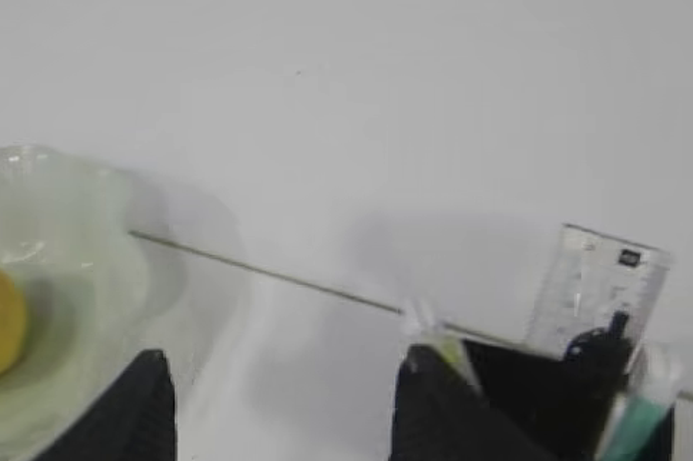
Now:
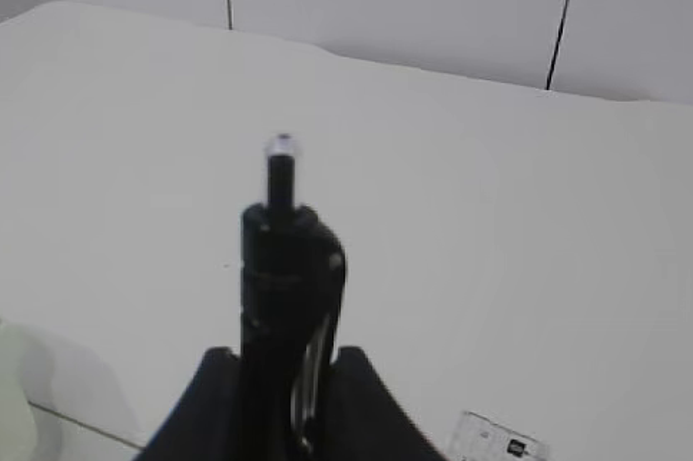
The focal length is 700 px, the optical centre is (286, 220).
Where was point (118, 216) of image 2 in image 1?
[203, 33]
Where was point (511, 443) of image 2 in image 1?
[623, 253]
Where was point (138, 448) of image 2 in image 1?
[253, 270]
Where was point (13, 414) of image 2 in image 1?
[129, 256]
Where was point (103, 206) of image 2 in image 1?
[187, 24]
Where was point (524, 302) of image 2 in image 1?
[667, 54]
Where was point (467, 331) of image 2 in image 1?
[595, 100]
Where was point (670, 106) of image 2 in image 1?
out of view
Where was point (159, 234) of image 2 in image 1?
[246, 45]
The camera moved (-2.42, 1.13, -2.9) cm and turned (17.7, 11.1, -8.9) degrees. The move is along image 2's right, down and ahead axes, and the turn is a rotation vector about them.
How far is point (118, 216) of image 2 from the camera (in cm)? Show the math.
Match in image 1: (203, 33)
Lens distortion: small
Without the rotation = (203, 33) rotated by (-17.7, -11.1, 8.9) degrees = (79, 229)
Disparity in x = 79 - 118 = -39 px
Pixels from centre = 79 - 286 = -207 px
Depth = (focal length * move right - pixels from centre * move ahead) / disparity = (700 * (-2.42) - (-207) * (-2.9)) / (-39) = (-1694 - 600.3) / (-39) = -2294.3 / (-39) = 58.8 cm
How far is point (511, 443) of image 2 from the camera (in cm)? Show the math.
Match in image 1: (623, 253)
Lens distortion: small
Without the rotation = (623, 253) rotated by (-17.7, -11.1, 8.9) degrees = (460, 513)
Disparity in y = 513 - 443 = 70 px
Pixels from centre = 513 - 220 = 293 px
Depth = (focal length * move down - pixels from centre * move ahead) / disparity = (700 * 1.13 - 293 * (-2.9)) / 70 = (791 - (-849.7)) / 70 = 1640.7 / 70 = 23.4 cm
